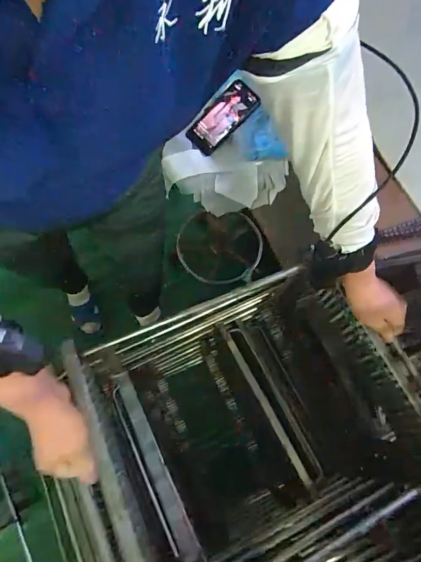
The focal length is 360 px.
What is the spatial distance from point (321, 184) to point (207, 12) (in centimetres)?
23.9

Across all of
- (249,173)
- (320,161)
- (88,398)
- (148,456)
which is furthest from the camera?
(249,173)

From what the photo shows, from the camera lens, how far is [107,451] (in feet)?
1.530

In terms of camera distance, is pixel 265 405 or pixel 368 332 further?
pixel 265 405

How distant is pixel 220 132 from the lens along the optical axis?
78.4 cm

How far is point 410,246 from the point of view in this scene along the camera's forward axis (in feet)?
4.080

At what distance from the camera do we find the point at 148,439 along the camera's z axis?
2.322ft

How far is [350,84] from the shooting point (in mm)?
329

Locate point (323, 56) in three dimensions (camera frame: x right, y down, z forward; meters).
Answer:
(0.089, -0.177, 0.284)

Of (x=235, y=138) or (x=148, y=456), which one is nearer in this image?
(x=148, y=456)

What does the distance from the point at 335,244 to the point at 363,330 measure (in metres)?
0.185

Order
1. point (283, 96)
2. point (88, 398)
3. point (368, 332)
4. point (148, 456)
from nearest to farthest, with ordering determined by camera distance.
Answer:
1. point (283, 96)
2. point (88, 398)
3. point (368, 332)
4. point (148, 456)

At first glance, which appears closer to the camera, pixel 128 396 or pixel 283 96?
pixel 283 96

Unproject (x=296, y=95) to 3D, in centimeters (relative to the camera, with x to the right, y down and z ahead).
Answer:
(7.7, -16.6, 32.4)

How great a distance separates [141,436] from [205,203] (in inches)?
19.48

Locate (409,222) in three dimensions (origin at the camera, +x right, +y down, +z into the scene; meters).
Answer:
(0.685, -0.203, 1.243)

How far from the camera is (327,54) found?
0.932ft

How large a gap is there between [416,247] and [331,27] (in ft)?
3.698

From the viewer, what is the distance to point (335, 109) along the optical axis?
1.103 feet

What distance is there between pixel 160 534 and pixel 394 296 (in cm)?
56.9

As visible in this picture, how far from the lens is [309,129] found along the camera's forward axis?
0.360 meters

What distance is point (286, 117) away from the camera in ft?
1.147

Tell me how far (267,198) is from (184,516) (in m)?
0.662
